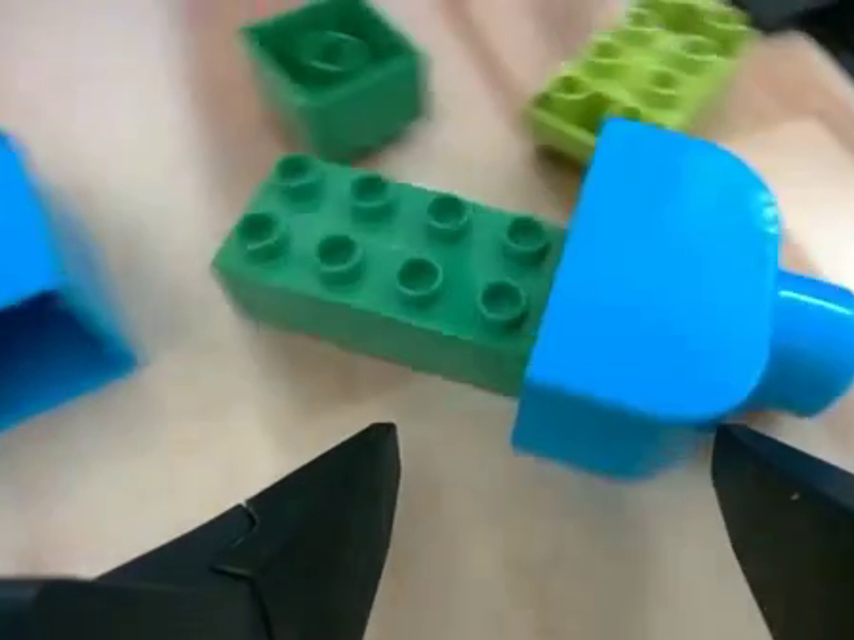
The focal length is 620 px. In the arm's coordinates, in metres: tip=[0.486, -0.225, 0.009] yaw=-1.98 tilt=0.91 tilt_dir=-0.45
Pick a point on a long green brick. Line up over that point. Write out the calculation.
Long green brick: at (393, 269)
Where the gripper would land: (564, 456)
Gap right in the picture ~ -0.032 m
Gap up in the picture ~ 0.033 m
Picture right, in the arm's axes = (cos(yaw), sin(yaw)) = (cos(-1.98), sin(-1.98)) = (-0.398, -0.917)
Picture up, in the arm's axes = (-sin(yaw), cos(yaw)) = (0.917, -0.398)
Move = gap right * picture right + gap up * picture up = -0.032 * (-0.398, -0.917) + 0.033 * (0.917, -0.398) = (0.043, 0.016) m
Target = tip + move = (0.486, -0.225) + (0.043, 0.016) = (0.529, -0.209) m
Length of the move = sqrt(0.043**2 + 0.016**2) = 0.046 m
Lined up already (within 0.02 m)? 0.046 >= 0.02, so no
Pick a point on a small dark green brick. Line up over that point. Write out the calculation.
Small dark green brick: at (334, 71)
Where the gripper would land: (564, 456)
Gap right in the picture ~ -0.050 m
Gap up in the picture ~ 0.087 m
Picture right, in the arm's axes = (cos(yaw), sin(yaw)) = (cos(-1.98), sin(-1.98)) = (-0.398, -0.917)
Picture up, in the arm's axes = (-sin(yaw), cos(yaw)) = (0.917, -0.398)
Move = gap right * picture right + gap up * picture up = -0.050 * (-0.398, -0.917) + 0.087 * (0.917, -0.398) = (0.100, 0.011) m
Target = tip + move = (0.486, -0.225) + (0.100, 0.011) = (0.586, -0.214) m
Length of the move = sqrt(0.100**2 + 0.011**2) = 0.101 m
Lined up already (within 0.02 m)? 0.101 >= 0.02, so no
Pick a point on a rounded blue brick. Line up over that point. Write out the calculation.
Rounded blue brick: at (656, 353)
Where the gripper would land: (564, 456)
Gap right in the picture ~ 0.011 m
Gap up in the picture ~ 0.005 m
Picture right, in the arm's axes = (cos(yaw), sin(yaw)) = (cos(-1.98), sin(-1.98)) = (-0.398, -0.917)
Picture up, in the arm's axes = (-sin(yaw), cos(yaw)) = (0.917, -0.398)
Move = gap right * picture right + gap up * picture up = 0.011 * (-0.398, -0.917) + 0.005 * (0.917, -0.398) = (0.000, -0.012) m
Target = tip + move = (0.486, -0.225) + (0.000, -0.012) = (0.486, -0.237) m
Length of the move = sqrt(0.000**2 + (-0.012)**2) = 0.012 m
Lined up already (within 0.02 m)? 0.012 < 0.02, so yes
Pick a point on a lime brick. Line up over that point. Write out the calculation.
Lime brick: at (647, 67)
Where the gripper would land: (564, 456)
Gap right in the picture ~ 0.024 m
Gap up in the picture ~ 0.095 m
Picture right, in the arm's axes = (cos(yaw), sin(yaw)) = (cos(-1.98), sin(-1.98)) = (-0.398, -0.917)
Picture up, in the arm's axes = (-sin(yaw), cos(yaw)) = (0.917, -0.398)
Move = gap right * picture right + gap up * picture up = 0.024 * (-0.398, -0.917) + 0.095 * (0.917, -0.398) = (0.078, -0.060) m
Target = tip + move = (0.486, -0.225) + (0.078, -0.060) = (0.564, -0.285) m
Length of the move = sqrt(0.078**2 + (-0.060)**2) = 0.098 m
Lined up already (within 0.02 m)? 0.098 >= 0.02, so no
